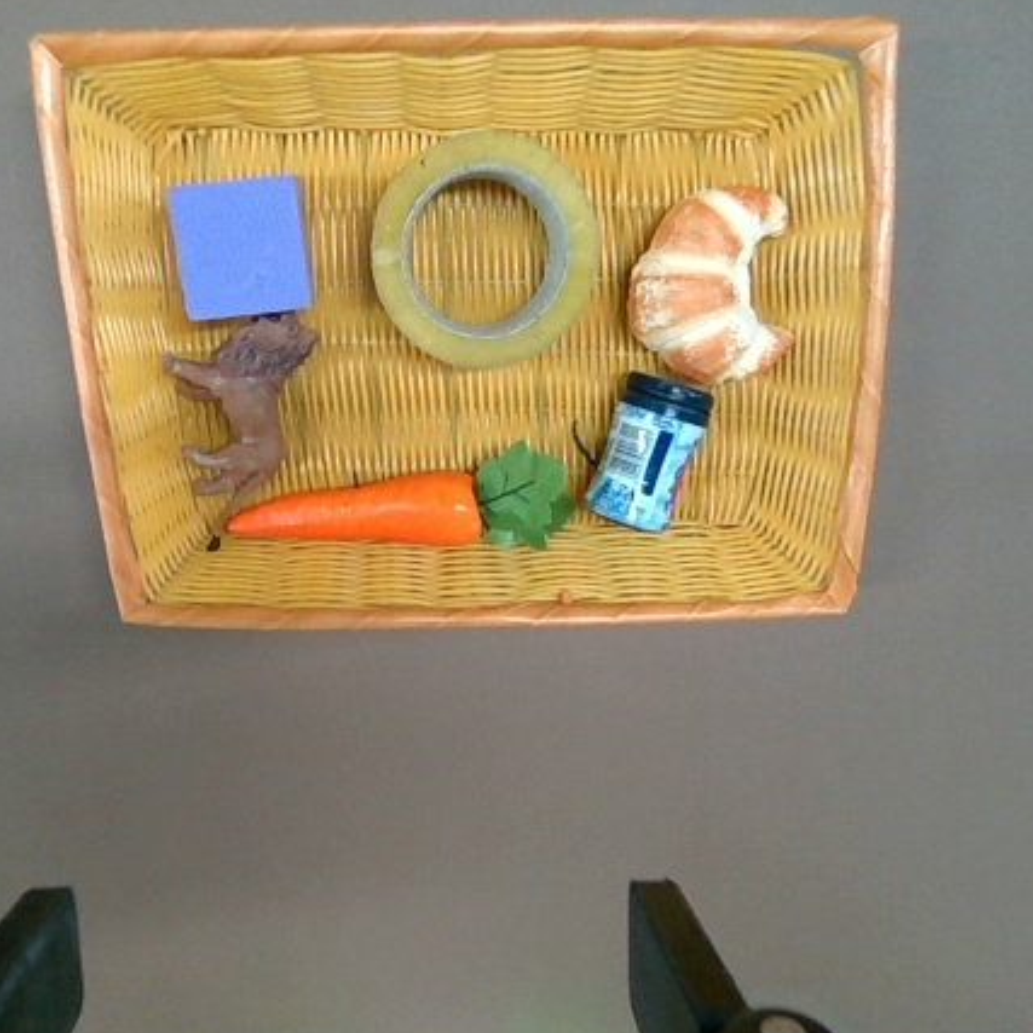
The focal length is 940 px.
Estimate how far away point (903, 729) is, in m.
0.581
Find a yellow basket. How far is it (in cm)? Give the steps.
Position in the image: (659, 112)
Endpoints: (71, 331), (886, 315)
Span in the image = sqrt((886 - 71)**2 + (331 - 315)**2) = 815 px
Physical span ~ 39.6 cm
Depth = focal length * physical span / span in the image = 940 * 39.6 / 815 = 45.7 cm
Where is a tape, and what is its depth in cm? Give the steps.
Position in the image: (514, 160)
Endpoints: (486, 131), (486, 366)
Span in the image = 366 - 131 = 235 px
Physical span ~ 11.5 cm
Depth = focal length * physical span / span in the image = 940 * 11.5 / 235 = 46.0 cm
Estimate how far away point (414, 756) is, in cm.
58.4
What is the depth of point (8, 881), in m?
0.608
